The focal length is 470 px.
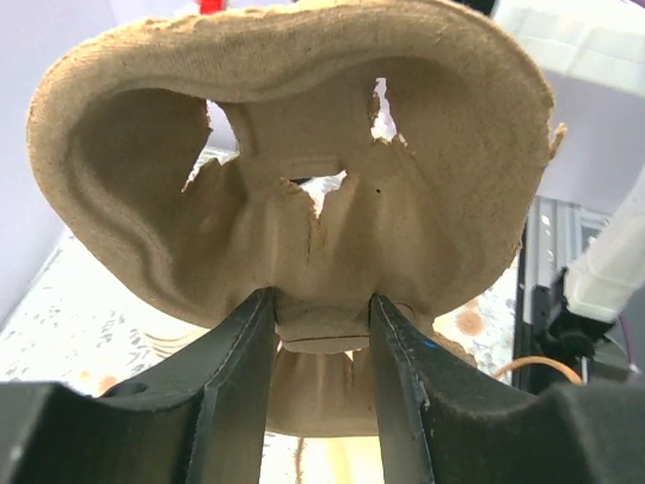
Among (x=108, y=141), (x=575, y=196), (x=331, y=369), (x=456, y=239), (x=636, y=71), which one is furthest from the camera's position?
(x=575, y=196)

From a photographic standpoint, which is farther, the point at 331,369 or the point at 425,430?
the point at 331,369

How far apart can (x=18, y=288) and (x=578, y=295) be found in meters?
0.770

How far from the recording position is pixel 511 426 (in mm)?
42

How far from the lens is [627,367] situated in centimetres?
64.3

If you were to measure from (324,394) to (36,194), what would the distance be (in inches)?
27.38

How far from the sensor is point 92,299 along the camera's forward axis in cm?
70.7

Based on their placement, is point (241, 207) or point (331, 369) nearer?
point (241, 207)

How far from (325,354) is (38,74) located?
0.700m

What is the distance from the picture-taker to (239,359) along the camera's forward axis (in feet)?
0.297

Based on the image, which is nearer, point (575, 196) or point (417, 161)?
point (417, 161)

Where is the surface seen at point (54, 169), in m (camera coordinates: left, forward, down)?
(0.059, 0.103, -0.016)

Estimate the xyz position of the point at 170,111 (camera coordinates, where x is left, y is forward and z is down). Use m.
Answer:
(0.038, 0.118, -0.033)

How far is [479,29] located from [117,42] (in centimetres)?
6.7

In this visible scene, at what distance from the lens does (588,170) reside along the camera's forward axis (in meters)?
0.768

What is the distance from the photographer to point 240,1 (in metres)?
0.707

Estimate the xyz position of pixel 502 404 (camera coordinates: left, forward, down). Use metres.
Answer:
(-0.026, 0.067, 0.024)

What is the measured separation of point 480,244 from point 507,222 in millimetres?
10

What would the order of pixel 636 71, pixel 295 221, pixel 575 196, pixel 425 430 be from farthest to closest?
pixel 575 196 > pixel 636 71 > pixel 295 221 > pixel 425 430

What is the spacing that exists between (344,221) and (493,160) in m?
0.052

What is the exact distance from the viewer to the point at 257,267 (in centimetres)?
14.7

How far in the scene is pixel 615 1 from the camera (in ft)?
1.020

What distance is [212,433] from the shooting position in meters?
0.066
